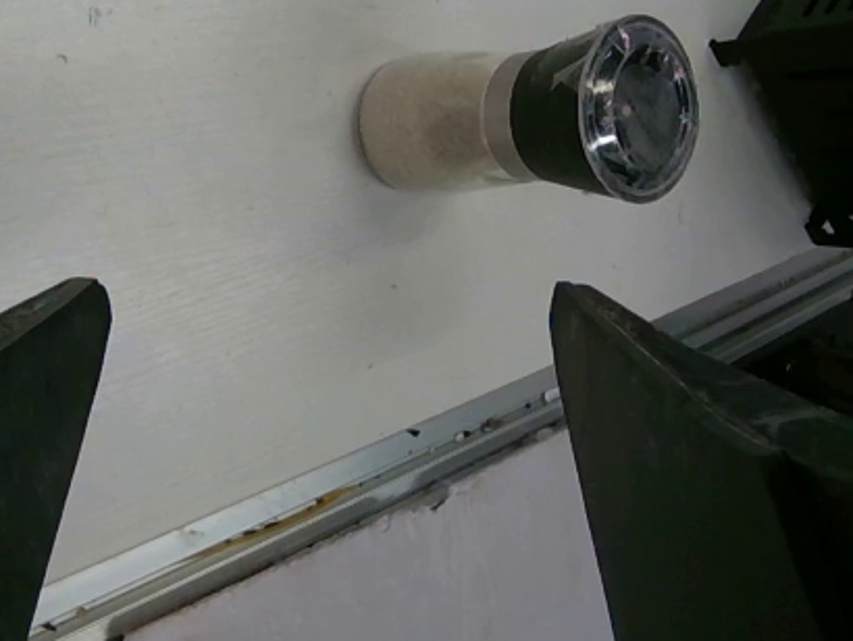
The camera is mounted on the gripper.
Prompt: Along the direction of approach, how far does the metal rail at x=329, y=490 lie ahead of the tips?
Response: Roughly 0.053m ahead of the tips.

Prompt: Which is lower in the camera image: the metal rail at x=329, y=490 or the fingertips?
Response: The metal rail at x=329, y=490 is lower in the camera image.

